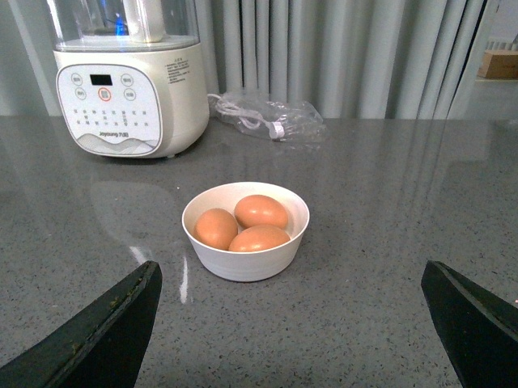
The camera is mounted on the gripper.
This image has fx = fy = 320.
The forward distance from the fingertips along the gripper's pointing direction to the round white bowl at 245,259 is 12.5 cm.
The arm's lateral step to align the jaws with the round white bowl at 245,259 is 2.0 cm to the left.
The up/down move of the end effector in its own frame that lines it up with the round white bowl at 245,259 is 10.4 cm down.
